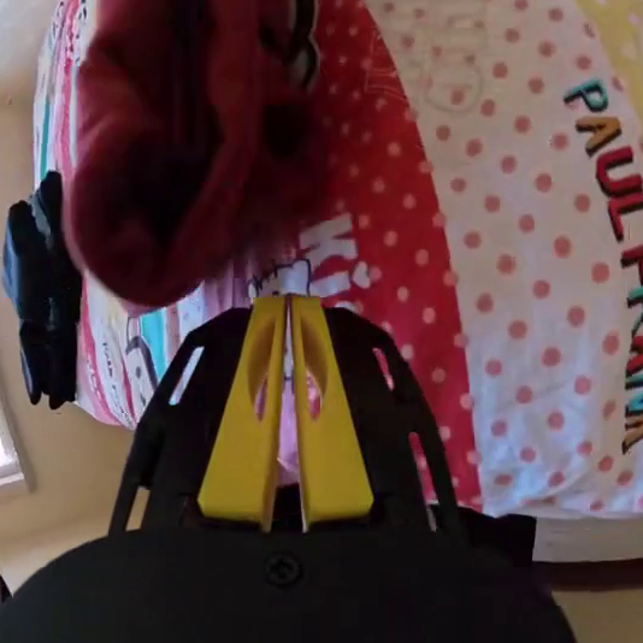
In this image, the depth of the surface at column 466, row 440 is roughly 15.8 centimetres.
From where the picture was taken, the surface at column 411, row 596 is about 4.3 centimetres away.
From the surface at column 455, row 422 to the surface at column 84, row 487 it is 195.3 centimetres.
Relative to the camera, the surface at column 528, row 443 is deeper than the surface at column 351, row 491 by 7.6 centimetres.
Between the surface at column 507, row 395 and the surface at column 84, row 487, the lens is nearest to the surface at column 507, row 395.
